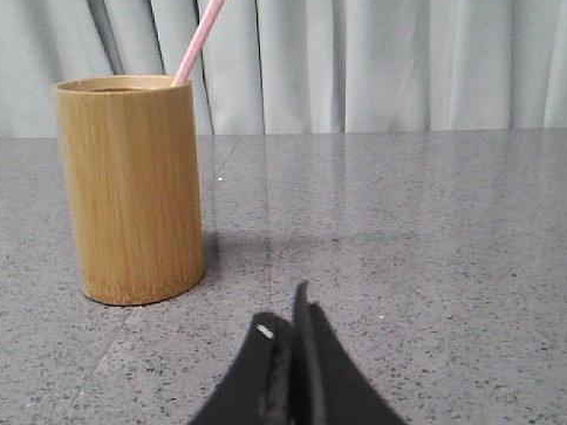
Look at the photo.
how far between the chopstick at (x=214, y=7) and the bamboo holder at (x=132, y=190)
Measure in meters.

About 0.116 m apart.

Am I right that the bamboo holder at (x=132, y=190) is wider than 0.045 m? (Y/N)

Y.

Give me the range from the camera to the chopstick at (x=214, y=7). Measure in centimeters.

I'd say 33.6 cm.

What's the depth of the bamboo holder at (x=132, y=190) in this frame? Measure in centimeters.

33.1 cm.

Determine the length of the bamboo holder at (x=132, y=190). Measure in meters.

around 0.150 m

